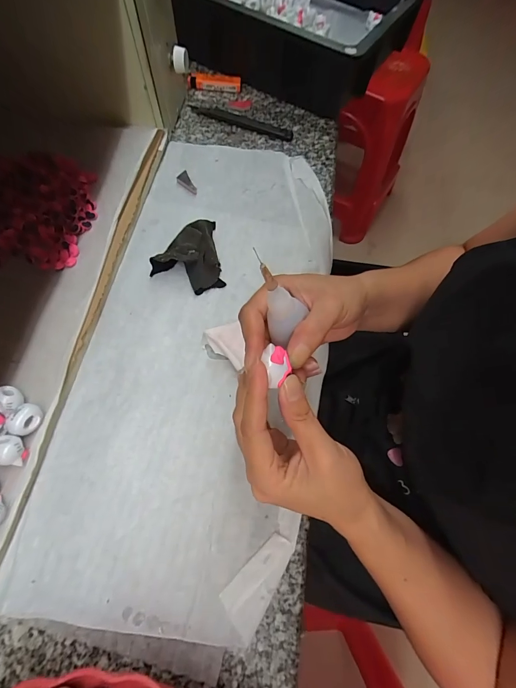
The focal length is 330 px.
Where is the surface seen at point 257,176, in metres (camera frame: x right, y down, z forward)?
(-0.001, -0.217, 0.427)

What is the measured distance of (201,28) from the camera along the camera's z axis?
491 millimetres

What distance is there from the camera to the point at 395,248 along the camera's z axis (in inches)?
81.95

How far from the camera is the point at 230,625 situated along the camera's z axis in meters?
0.23

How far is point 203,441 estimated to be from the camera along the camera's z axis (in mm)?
287

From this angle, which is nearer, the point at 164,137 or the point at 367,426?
the point at 367,426

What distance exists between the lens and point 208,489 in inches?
10.60

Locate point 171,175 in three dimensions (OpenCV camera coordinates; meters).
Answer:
(-0.110, -0.214, 0.419)

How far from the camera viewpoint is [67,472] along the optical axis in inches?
10.73

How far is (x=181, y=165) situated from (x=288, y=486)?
407 millimetres

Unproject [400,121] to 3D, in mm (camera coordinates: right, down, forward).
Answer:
(511, -796, 1181)

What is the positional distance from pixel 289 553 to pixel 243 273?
0.870 feet

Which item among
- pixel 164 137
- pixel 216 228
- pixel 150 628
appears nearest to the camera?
pixel 150 628

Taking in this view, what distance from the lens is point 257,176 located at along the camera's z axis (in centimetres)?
42.7

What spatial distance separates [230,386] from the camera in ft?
1.01

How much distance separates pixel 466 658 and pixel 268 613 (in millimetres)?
138

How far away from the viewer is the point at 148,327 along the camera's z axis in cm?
33.2

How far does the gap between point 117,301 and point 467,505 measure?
0.34 m

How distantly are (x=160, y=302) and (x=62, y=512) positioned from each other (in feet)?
0.66

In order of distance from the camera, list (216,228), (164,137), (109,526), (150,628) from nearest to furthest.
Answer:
1. (150,628)
2. (109,526)
3. (216,228)
4. (164,137)

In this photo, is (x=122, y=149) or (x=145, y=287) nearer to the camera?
(x=145, y=287)

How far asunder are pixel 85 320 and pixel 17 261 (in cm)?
11.7
